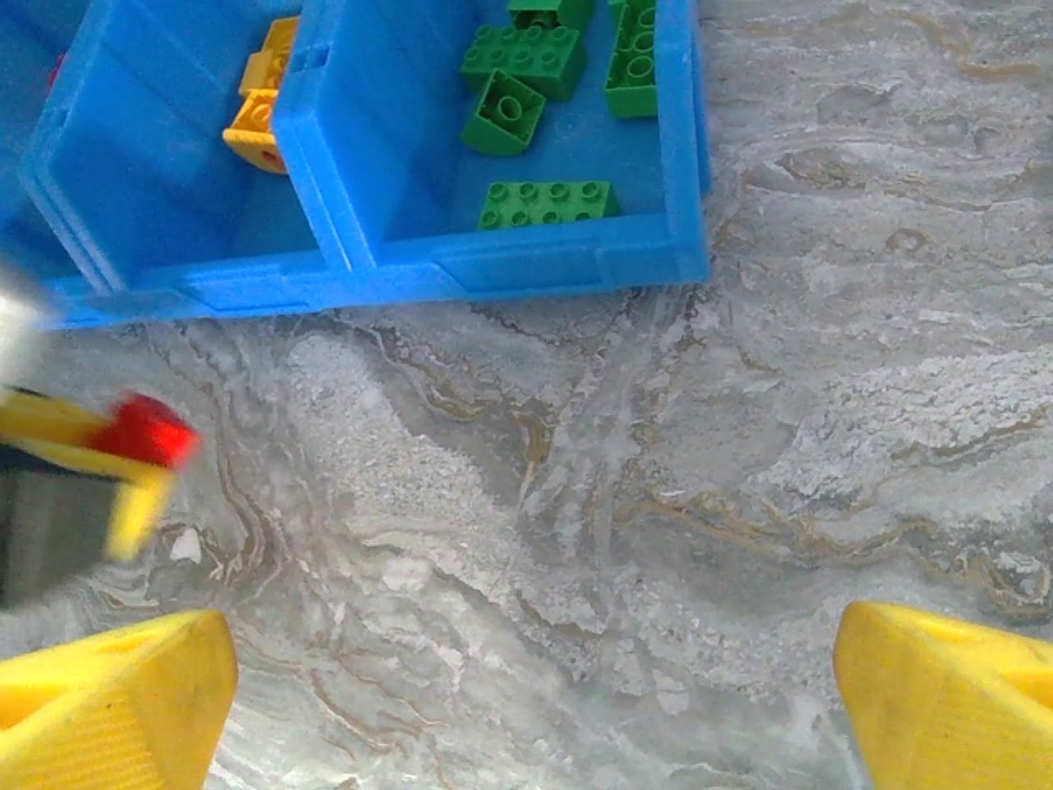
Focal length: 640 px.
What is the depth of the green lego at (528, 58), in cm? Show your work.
Real size ≈ 6.6 cm
Edges: (468, 50), (584, 67)
Size in pixels = sqrt((584 - 468)^2 + (67 - 50)^2) = 117 px
Depth = focal length * real size / size in pixels = 640 * 6.6 / 117 = 36.1 cm
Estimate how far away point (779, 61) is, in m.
0.32
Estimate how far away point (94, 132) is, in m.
0.32
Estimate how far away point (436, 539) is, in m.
0.29
